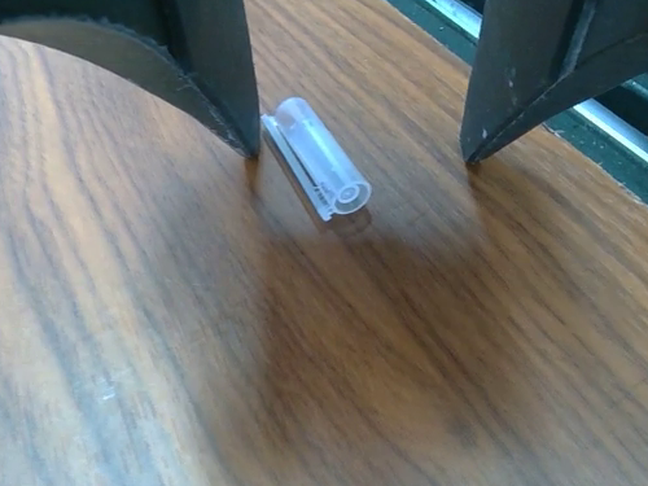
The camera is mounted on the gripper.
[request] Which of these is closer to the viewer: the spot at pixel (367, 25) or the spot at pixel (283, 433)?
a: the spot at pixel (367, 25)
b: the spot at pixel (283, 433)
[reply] b: the spot at pixel (283, 433)
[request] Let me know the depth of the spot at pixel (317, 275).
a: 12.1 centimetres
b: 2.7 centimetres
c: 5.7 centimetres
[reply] a: 12.1 centimetres
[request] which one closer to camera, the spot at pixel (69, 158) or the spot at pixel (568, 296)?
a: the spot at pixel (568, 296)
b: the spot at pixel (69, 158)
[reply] a: the spot at pixel (568, 296)
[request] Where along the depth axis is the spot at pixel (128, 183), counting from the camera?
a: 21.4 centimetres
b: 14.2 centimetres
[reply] b: 14.2 centimetres
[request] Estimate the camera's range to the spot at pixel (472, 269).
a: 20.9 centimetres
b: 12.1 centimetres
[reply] b: 12.1 centimetres
